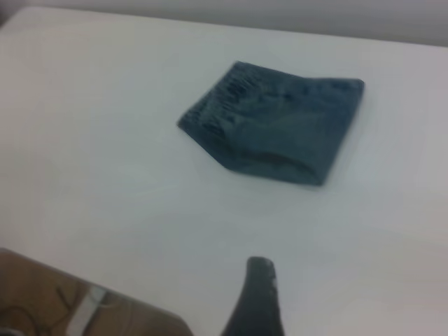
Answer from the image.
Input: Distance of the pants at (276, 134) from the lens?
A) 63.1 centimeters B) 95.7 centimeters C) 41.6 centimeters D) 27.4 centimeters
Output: A) 63.1 centimeters
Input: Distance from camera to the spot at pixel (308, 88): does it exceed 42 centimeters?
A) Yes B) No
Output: A) Yes
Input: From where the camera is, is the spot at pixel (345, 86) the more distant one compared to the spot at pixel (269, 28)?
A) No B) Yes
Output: A) No
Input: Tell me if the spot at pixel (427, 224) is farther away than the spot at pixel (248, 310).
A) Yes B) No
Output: A) Yes
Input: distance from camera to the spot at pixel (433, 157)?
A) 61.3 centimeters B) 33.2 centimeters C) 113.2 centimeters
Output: A) 61.3 centimeters
